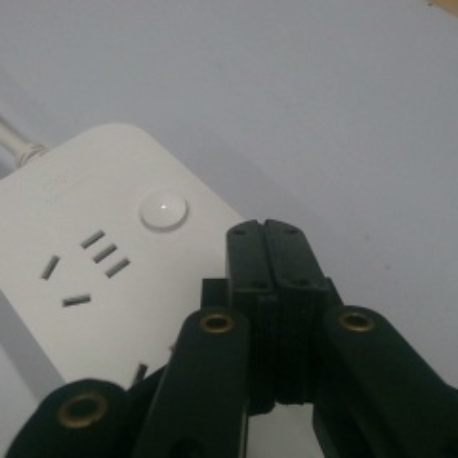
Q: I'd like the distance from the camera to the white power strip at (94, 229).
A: 4.9in
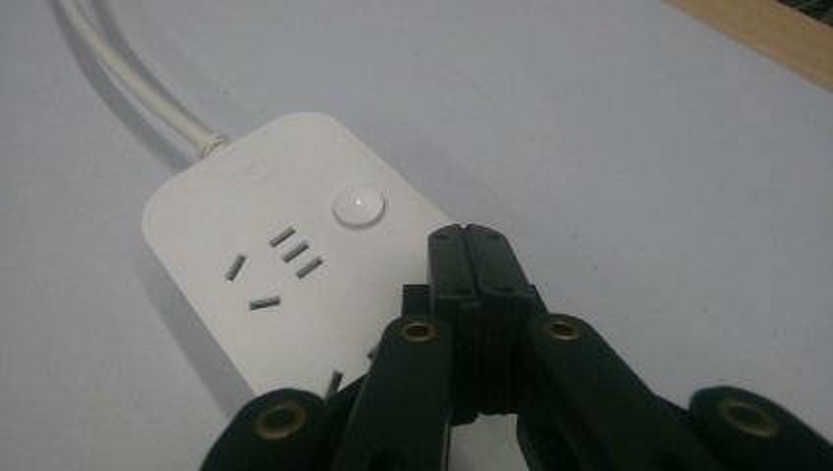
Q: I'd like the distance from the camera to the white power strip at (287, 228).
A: 4.7in
